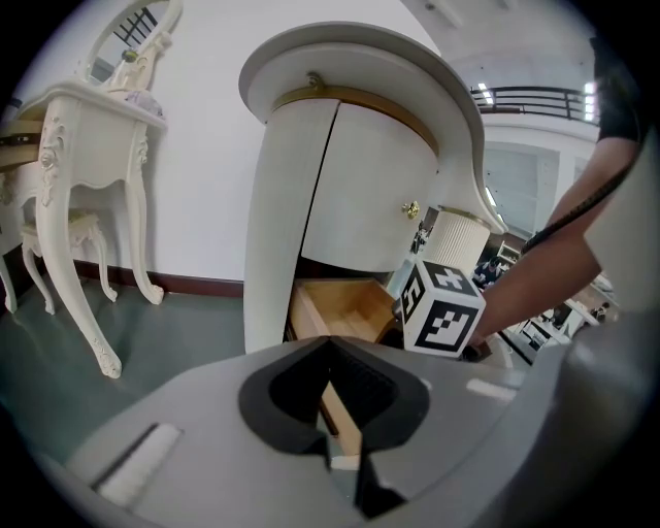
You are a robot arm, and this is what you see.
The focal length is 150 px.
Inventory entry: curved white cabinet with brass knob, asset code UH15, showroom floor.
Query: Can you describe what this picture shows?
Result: A gripper faces a curved white cabinet with a wooden drawer pulled out, while a person's arm reaches in from the right near a cube with black-and-white markers, and ornate white furniture stands on the left.
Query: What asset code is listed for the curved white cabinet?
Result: The cabinet's asset code is UH15.
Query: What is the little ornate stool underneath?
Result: The stool is under the white dressing table.
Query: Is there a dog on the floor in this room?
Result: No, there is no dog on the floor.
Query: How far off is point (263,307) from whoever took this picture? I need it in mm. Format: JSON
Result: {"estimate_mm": 294}
